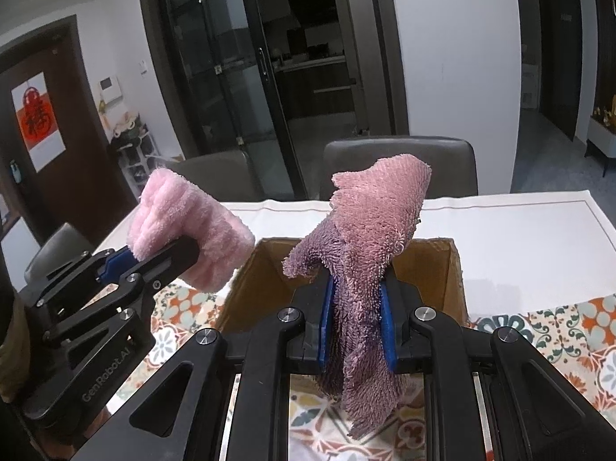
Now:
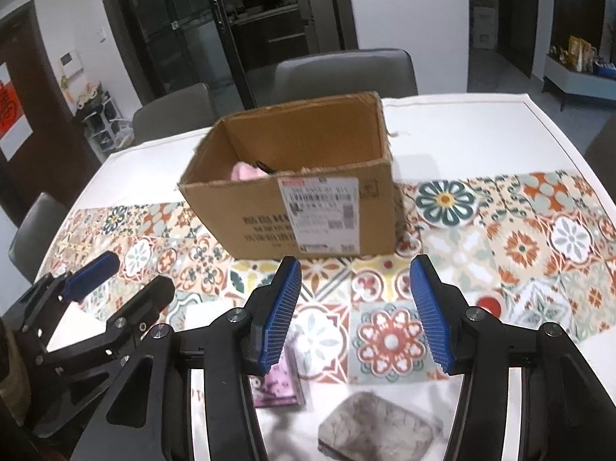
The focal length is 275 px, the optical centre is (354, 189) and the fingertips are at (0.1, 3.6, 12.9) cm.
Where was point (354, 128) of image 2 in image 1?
[424, 275]
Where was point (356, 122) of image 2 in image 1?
[427, 269]
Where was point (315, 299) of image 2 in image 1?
[358, 441]
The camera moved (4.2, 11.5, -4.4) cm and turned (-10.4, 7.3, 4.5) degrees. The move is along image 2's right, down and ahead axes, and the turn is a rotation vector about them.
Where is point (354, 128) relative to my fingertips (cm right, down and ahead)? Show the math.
In image 1: (424, 275)
Lens distortion: small
Without the rotation = (424, 275) rotated by (10.4, -7.3, -4.5) degrees = (390, 217)
Parallax in y = 217 − 128 = 89 px
Pixels from centre = 217 − 189 = 28 px
Depth = (focal length × move down − pixels from centre × move ahead) ÷ parallax = (275 × 11.5 − 28 × (-4.4)) ÷ 89 = (3162.5 − (-123.2)) ÷ 89 = 3285.7 ÷ 89 = 36.9 cm
Right of the camera ≈ -0.1 cm
Down from the camera ≈ -8.3 cm
Offset = (right, down, depth) − fingertips = (-0.1, -8.3, 36.9) − (0.1, 3.6, 12.9) = (-0.2, -11.9, 24.0) cm
Between the fingers? no
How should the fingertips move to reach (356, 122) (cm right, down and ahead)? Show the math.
In image 1: (427, 269)
Lens distortion: small
Without the rotation = (427, 269) rotated by (10.4, -7.3, -4.5) degrees = (392, 211)
Parallax in y = 211 − 122 = 89 px
Pixels from centre = 211 − 189 = 22 px
Depth = (focal length × move down − pixels from centre × move ahead) ÷ parallax = (275 × 11.5 − 22 × (-4.4)) ÷ 89 = (3162.5 − (-96.8)) ÷ 89 = 3259.3 ÷ 89 = 36.6 cm
Right of the camera ≈ 0.2 cm
Down from the camera ≈ -9.2 cm
Offset = (right, down, depth) − fingertips = (0.2, -9.2, 36.6) − (0.1, 3.6, 12.9) = (0.1, -12.8, 23.7) cm
Between the fingers? no
